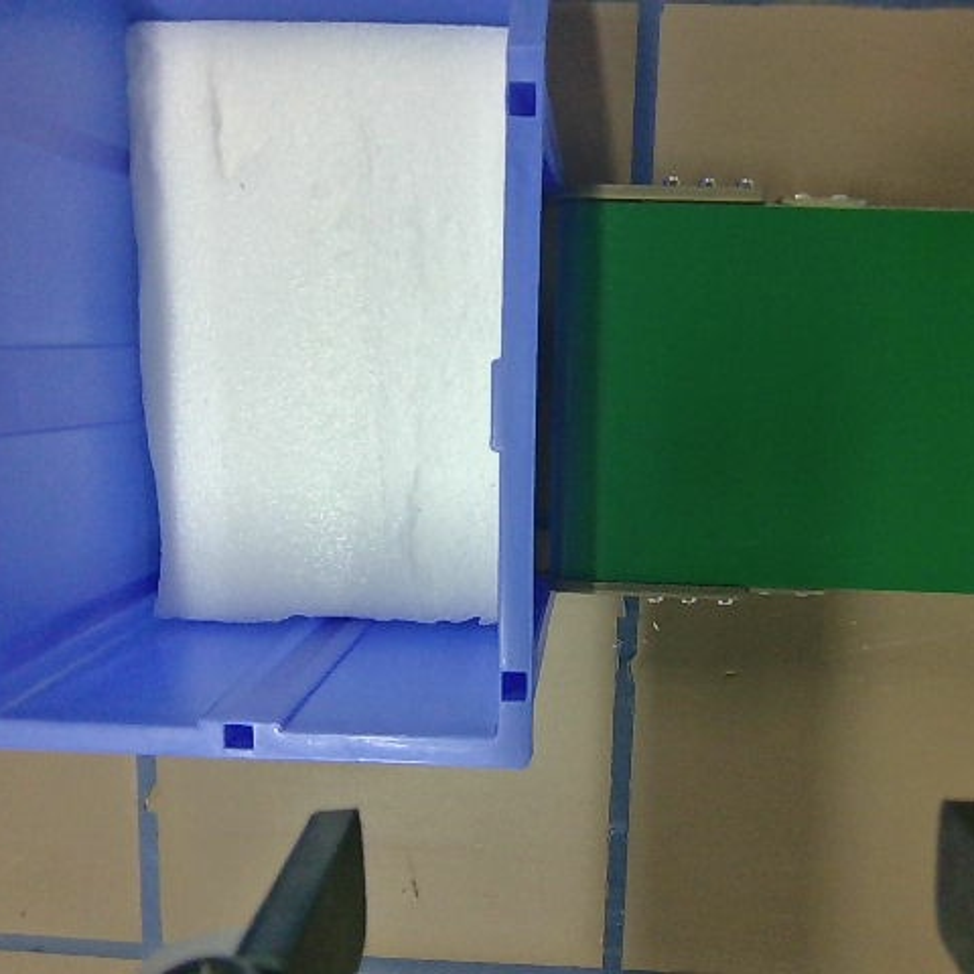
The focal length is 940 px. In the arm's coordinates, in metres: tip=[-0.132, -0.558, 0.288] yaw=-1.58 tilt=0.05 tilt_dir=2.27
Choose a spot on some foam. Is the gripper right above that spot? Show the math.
Foam: at (317, 163)
Going straight down, the gripper lands at: (622, 560)
Gap right in the image ~ -0.127 m
Gap up in the image ~ 0.163 m
Image right, in the arm's axes = (cos(yaw), sin(yaw)) = (cos(-1.58), sin(-1.58)) = (-0.009, -1.000)
Image up, in the arm's axes = (-sin(yaw), cos(yaw)) = (1.000, -0.009)
Move = gap right * image right + gap up * image up = -0.127 * (-0.009, -1.000) + 0.163 * (1.000, -0.009) = (0.164, 0.126) m
New position = tip + move = (-0.132, -0.558) + (0.164, 0.126) = (0.032, -0.432) m
Length of the move = sqrt(0.164**2 + 0.126**2) = 0.207 m
Lined up (within 0.02 m)? 0.207 >= 0.02, so no
